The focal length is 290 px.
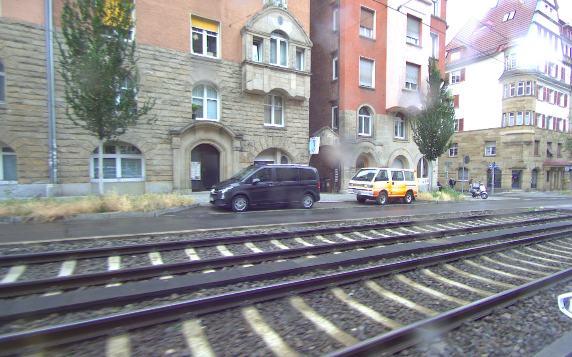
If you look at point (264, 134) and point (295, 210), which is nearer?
point (295, 210)

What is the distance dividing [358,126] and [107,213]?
1921cm

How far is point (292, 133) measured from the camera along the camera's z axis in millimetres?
18165

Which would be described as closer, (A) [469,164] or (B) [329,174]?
(B) [329,174]

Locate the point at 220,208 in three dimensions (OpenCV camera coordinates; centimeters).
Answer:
(-270, 106, 1160)

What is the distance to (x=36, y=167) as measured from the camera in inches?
472

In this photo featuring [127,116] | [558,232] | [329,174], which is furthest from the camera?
[329,174]

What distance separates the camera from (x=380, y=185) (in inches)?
620

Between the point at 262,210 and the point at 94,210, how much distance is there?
18.1ft

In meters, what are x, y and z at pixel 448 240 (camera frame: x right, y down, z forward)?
(3.73, 1.34, 6.81)

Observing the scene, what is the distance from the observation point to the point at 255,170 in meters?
13.7

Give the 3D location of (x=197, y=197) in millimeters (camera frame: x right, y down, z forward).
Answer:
(-4194, 756, 13622)

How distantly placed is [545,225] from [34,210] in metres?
15.7

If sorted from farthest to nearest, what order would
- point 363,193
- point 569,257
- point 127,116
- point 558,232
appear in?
point 363,193
point 127,116
point 558,232
point 569,257

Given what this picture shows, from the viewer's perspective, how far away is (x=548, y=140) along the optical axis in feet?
126

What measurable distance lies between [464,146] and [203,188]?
122 feet

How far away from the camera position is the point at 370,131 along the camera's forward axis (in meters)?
21.8

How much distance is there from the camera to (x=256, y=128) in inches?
665

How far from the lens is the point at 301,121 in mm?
18426

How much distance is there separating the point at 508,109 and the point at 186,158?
3755 cm

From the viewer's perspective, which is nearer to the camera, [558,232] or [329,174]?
[558,232]

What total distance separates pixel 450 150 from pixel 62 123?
4439cm

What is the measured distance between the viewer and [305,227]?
765 centimetres
